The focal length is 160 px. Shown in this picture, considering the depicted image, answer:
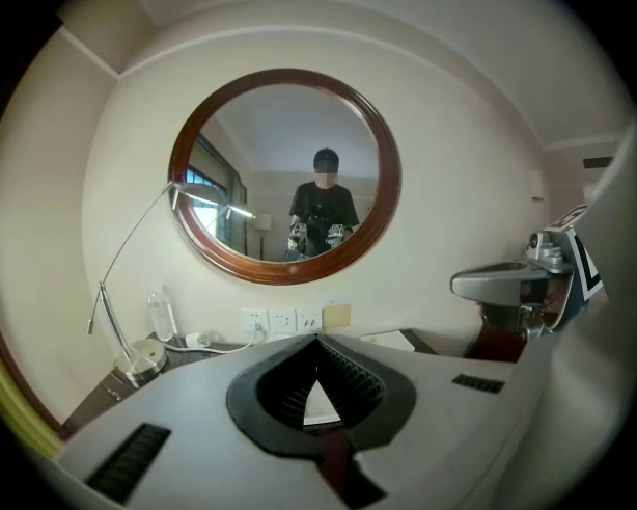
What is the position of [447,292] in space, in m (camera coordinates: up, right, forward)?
(-0.177, 0.613, 0.612)

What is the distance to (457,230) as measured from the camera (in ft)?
1.869

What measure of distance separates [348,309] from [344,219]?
0.316 metres

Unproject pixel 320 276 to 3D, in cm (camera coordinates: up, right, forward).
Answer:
(-6.9, 0.5, 49.3)

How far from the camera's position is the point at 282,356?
7.5cm

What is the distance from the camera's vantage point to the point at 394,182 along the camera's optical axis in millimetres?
493

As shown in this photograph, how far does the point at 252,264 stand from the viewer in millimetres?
460

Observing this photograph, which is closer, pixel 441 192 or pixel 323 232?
pixel 323 232

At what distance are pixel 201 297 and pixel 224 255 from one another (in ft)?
0.648

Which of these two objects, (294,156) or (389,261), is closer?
(294,156)

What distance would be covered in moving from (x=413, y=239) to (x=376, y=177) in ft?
0.890

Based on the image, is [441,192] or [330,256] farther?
[441,192]

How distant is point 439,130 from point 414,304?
784 mm

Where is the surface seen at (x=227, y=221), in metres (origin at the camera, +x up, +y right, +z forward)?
(0.104, -0.282, 0.441)

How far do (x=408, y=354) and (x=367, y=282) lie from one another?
489mm

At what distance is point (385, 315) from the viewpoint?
0.575 meters

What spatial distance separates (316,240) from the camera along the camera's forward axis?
0.485m

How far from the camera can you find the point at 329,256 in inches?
19.31

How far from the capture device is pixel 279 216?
46.1cm

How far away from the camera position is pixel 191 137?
36.8 centimetres

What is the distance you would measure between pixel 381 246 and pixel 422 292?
29.6cm
